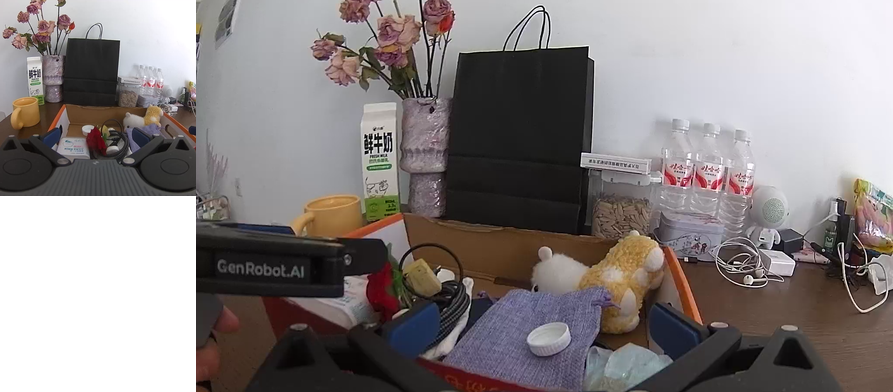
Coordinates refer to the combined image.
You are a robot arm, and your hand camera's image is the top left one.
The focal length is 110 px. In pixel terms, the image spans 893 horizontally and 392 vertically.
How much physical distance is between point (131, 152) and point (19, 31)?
0.86 m

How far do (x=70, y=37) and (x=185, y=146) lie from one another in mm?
657

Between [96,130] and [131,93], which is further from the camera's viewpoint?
[131,93]

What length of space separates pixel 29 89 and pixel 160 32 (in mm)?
829

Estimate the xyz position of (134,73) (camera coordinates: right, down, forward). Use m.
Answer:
(0.215, -0.145, 0.633)

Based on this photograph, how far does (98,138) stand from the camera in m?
0.20

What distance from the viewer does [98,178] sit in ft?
0.15

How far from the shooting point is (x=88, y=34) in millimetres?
550

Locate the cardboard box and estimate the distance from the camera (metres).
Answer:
(128, 110), 0.358 metres

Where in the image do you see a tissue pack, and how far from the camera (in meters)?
(72, 147), 0.197 meters

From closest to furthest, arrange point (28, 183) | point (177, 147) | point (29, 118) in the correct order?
point (28, 183) < point (177, 147) < point (29, 118)

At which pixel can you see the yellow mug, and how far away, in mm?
(25, 112), 291 mm

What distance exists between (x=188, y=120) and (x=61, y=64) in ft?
2.30

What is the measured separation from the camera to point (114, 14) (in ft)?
1.72

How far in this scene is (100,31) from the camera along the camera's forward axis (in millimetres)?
547

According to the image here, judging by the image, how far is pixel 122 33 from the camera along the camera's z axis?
0.56 meters

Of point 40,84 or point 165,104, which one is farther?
point 165,104

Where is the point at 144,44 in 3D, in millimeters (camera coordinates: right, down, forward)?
(280, -323, 583)

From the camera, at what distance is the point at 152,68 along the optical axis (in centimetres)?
59.7

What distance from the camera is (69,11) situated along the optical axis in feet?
1.65
